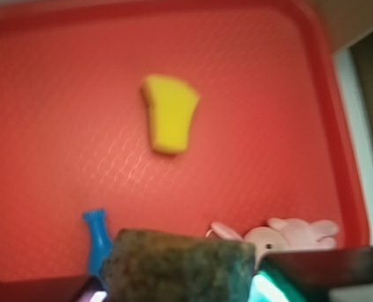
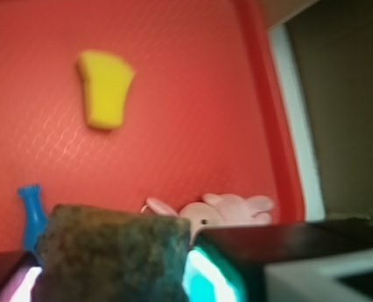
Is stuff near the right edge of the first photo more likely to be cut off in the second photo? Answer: no
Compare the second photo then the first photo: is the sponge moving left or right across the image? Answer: right
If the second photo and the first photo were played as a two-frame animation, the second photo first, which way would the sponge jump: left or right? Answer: right
